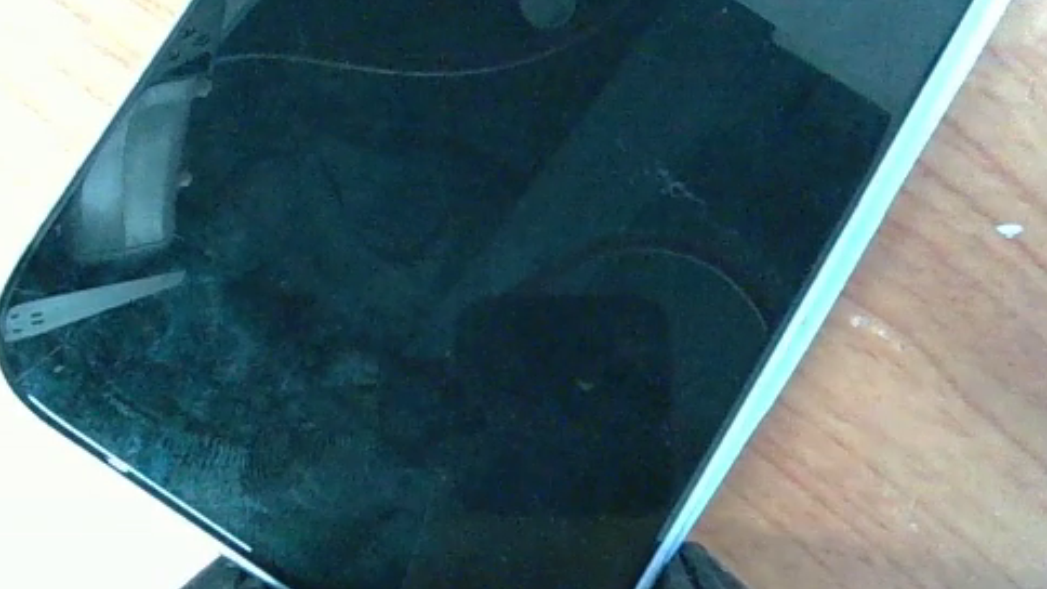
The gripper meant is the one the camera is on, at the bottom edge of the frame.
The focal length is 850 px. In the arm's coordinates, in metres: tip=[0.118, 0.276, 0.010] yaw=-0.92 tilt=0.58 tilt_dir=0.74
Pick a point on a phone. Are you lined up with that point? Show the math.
Phone: pixel (485, 198)
Spot straight below the gripper: (475, 574)
Gap right in the image: about 0.002 m
Gap up in the image: about 0.042 m
Image right, in the arm's axes = (cos(yaw), sin(yaw)) = (cos(-0.92), sin(-0.92)) = (0.606, -0.796)
Image up, in the arm's axes = (-sin(yaw), cos(yaw)) = (0.796, 0.606)
Move = gap right * image right + gap up * image up = 0.002 * (0.606, -0.796) + 0.042 * (0.796, 0.606) = (0.035, 0.024) m
Goal = tip + move = (0.118, 0.276) + (0.035, 0.024) = (0.153, 0.300) m
Length of the move = sqrt(0.035^2 + 0.024^2) = 0.042 m
Lined up (within 0.02 m)? 0.042 >= 0.02, so no
